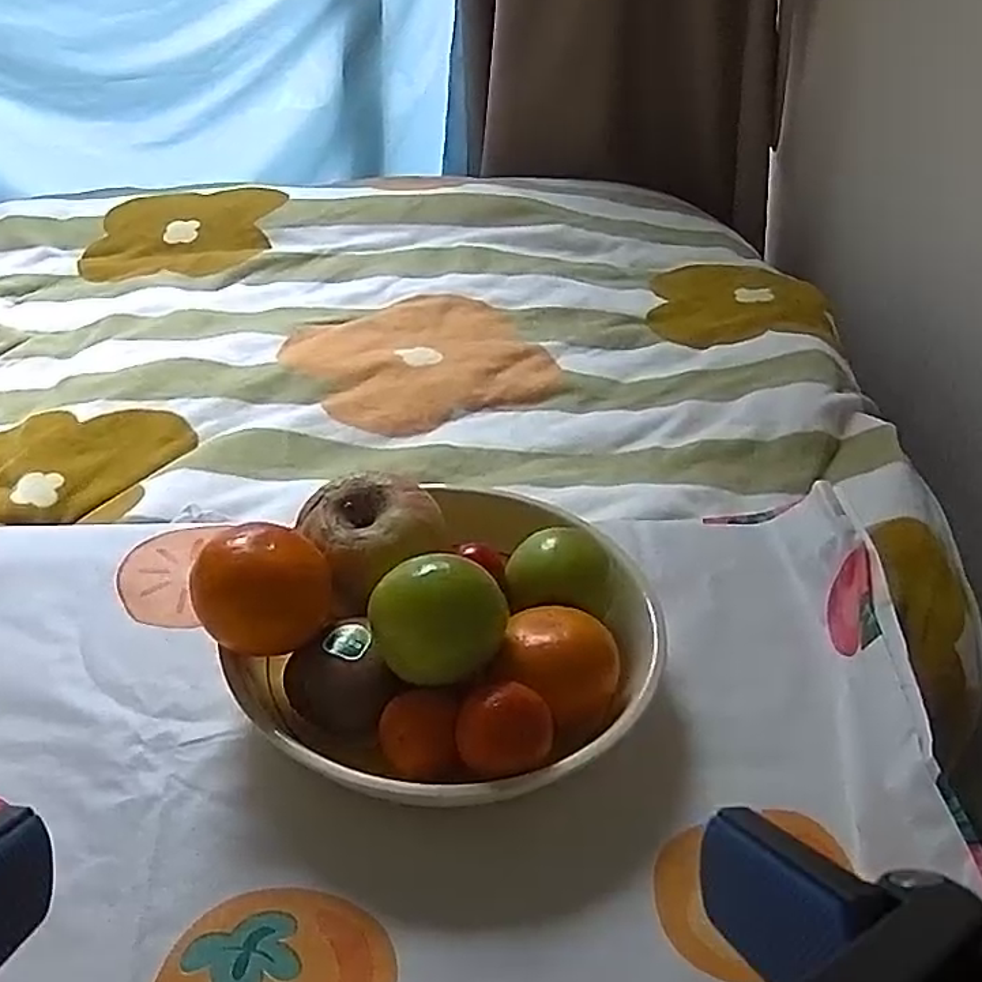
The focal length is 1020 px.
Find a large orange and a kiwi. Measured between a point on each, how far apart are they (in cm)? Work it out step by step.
Large orange: pixel (260, 586), depth ≈ 43.0 cm
Kiwi: pixel (337, 678), depth ≈ 42.9 cm
Gap in the image plane ≈ 5.1 cm
Depth gap = 43.0 − 42.9 = 0.1 cm
Straight-line distance = √(gap in the image plane² + depth gap²) = √(5.1² + 0.1²) = 5.1 cm
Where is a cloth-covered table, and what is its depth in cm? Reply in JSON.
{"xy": [30, 695], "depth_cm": 48.1}
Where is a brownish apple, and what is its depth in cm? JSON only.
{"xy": [365, 519], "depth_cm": 47.8}
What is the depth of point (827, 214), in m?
1.329
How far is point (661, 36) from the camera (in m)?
1.417
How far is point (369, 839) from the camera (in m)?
0.414
